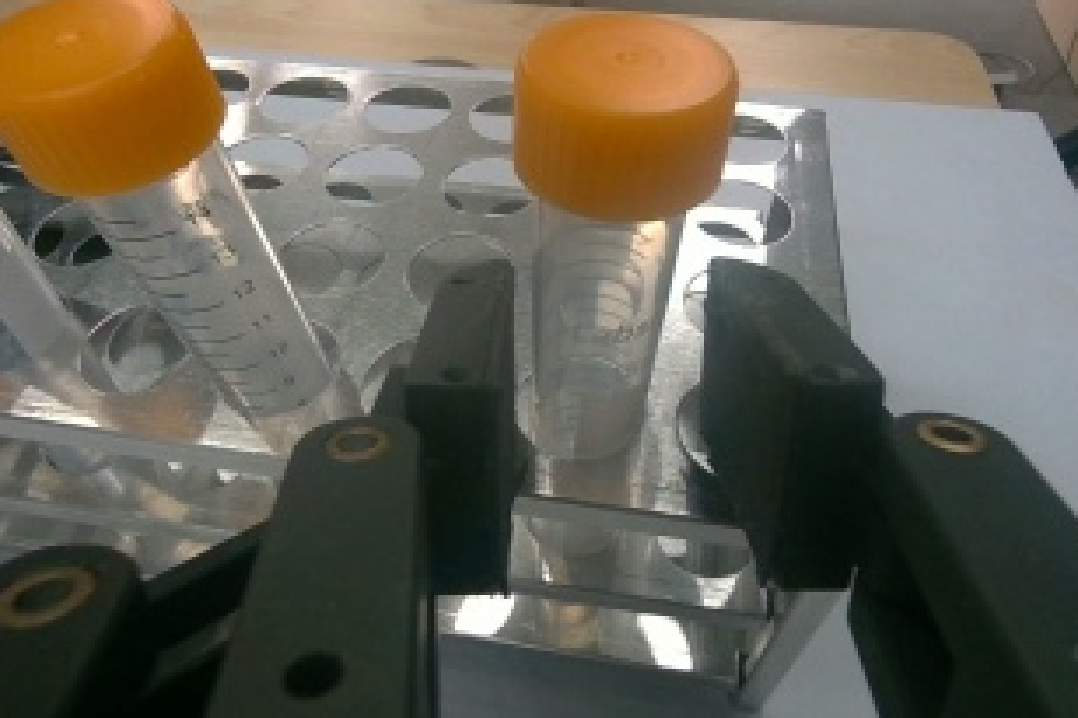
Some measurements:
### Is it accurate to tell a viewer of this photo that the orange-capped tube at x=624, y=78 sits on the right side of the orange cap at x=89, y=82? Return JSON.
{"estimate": "yes"}

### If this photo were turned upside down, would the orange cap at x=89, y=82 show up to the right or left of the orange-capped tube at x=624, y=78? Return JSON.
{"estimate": "right"}

